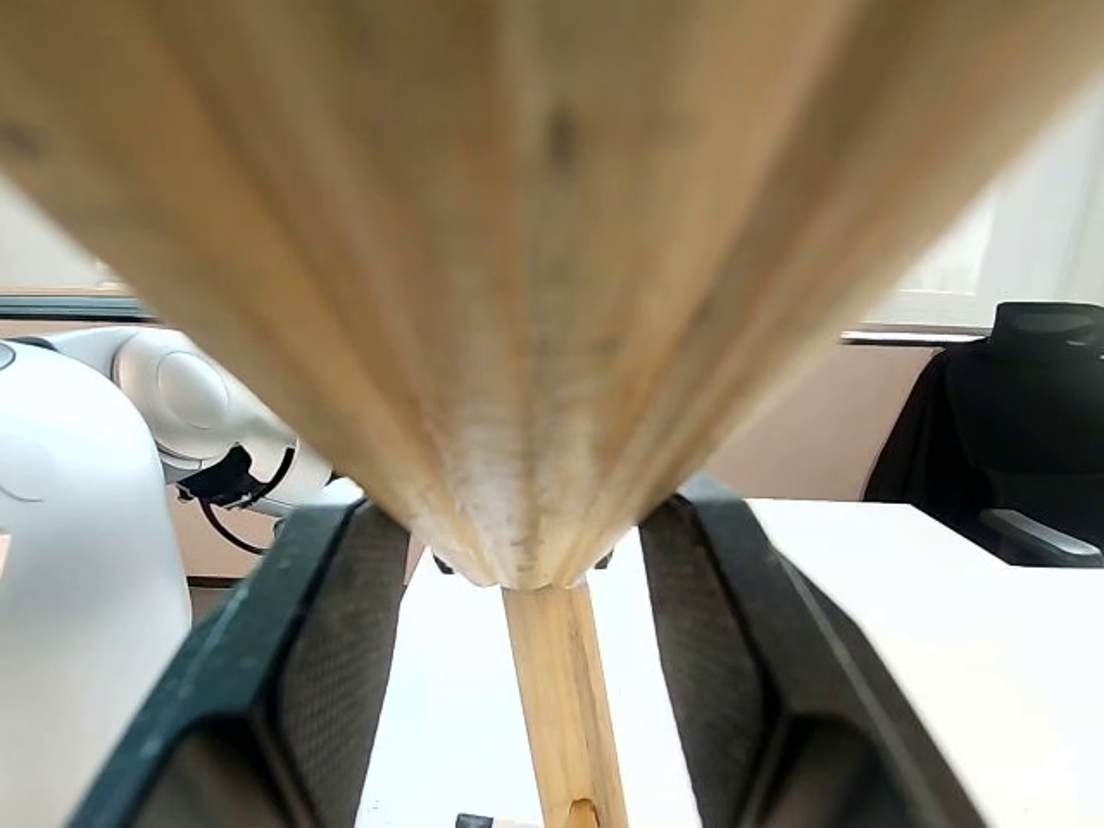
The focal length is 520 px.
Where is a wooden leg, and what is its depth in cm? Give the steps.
Pixel: (558, 659)
Edge pixels: (525, 715), (606, 701)
Span in pixels = sqrt((606 - 525)**2 + (715 - 701)**2) = 82 px
Actual span ~ 2.0 cm
Depth = focal length * actual span / span in pixels = 520 * 2.0 / 82 = 12.7 cm
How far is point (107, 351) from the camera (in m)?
0.247
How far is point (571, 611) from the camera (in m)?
0.121
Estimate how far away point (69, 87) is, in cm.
3.2
